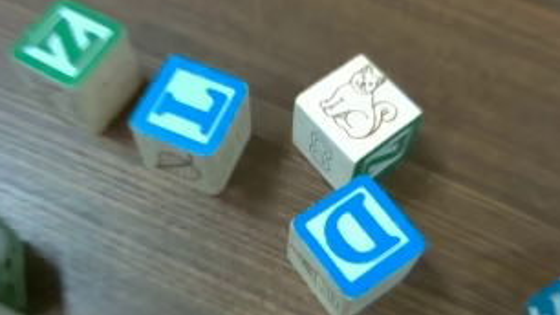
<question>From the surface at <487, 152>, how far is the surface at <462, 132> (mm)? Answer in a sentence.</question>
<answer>The surface at <487, 152> and the surface at <462, 132> sit about 12 mm from each other.</answer>
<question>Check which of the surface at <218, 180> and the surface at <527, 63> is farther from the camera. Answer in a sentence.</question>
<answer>For the surface at <218, 180> versus the surface at <527, 63>, the deeper object is the surface at <527, 63>.</answer>
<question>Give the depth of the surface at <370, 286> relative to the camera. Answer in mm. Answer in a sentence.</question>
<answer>From the look of it, the surface at <370, 286> is 166 mm from the camera.</answer>
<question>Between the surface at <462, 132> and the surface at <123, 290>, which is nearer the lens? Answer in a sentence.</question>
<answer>Measured from the camera, the closer of the surface at <123, 290> and the surface at <462, 132> is the surface at <123, 290>.</answer>
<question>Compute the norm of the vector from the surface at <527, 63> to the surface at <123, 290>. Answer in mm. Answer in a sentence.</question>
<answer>A string stretched from the surface at <527, 63> to the surface at <123, 290> would measure 179 mm.</answer>
